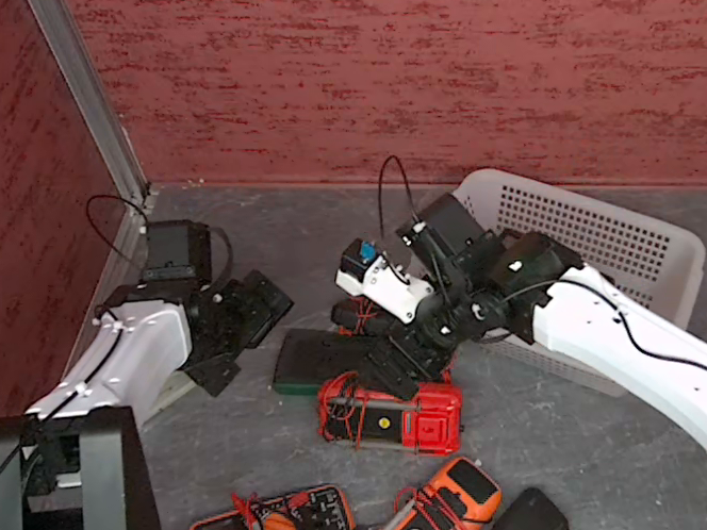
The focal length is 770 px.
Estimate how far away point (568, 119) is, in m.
1.164
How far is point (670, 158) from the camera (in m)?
1.226
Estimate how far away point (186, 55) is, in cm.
108.2
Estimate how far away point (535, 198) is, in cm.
110.7
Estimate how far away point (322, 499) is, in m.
0.879
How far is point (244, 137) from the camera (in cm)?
119.5
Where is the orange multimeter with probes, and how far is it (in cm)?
(427, 528), 84.5 cm
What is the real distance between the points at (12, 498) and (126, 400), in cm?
9.0
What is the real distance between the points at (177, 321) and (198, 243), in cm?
14.9
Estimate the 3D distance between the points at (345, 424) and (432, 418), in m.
0.104
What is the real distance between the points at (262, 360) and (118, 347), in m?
0.458
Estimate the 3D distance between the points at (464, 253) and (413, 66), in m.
0.504
